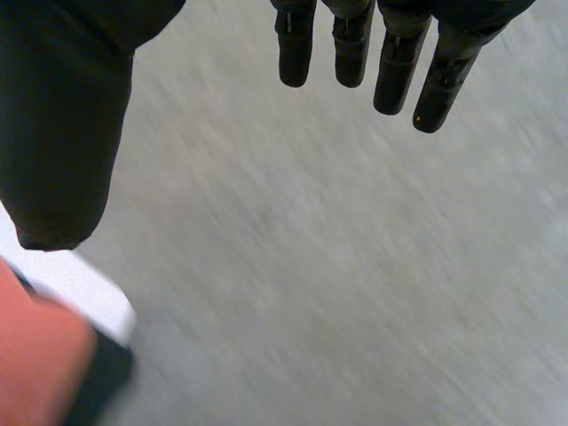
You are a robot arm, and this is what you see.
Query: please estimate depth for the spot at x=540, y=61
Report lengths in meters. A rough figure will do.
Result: 0.64
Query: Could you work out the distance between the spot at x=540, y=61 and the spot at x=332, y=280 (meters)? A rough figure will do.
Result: 0.56
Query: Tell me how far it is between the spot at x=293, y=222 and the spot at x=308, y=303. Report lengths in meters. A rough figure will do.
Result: 0.17
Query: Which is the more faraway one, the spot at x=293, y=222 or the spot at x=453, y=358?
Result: spot at x=453, y=358
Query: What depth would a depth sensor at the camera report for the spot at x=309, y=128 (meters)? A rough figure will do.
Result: 0.60
